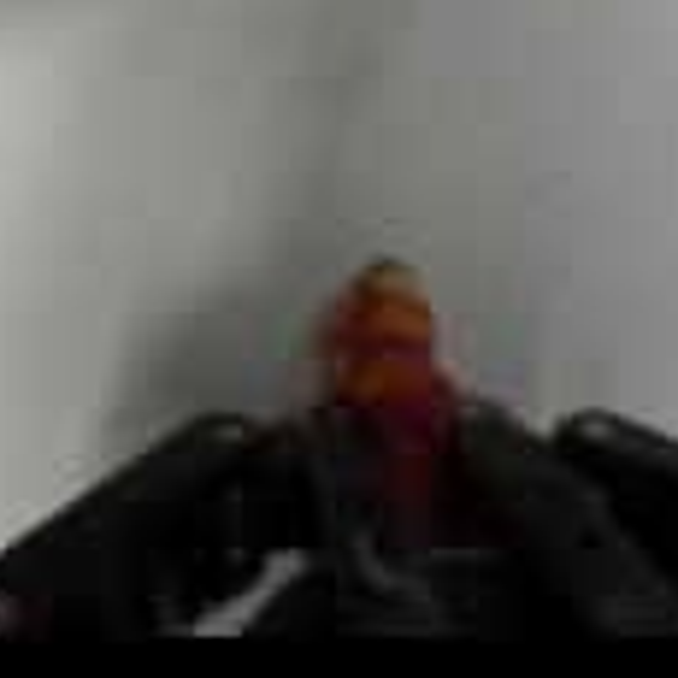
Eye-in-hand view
- point (x=8, y=44) depth estimate: 17.0 cm.
- point (x=232, y=38) z distance from camera: 18.2 cm.
- direct distance point (x=67, y=132)–point (x=79, y=67): 1.7 cm.
- point (x=67, y=132) distance from viewpoint: 17.7 cm.
- depth reading for point (x=79, y=67): 17.5 cm.
- line length point (x=232, y=38) to point (x=114, y=386): 9.9 cm.
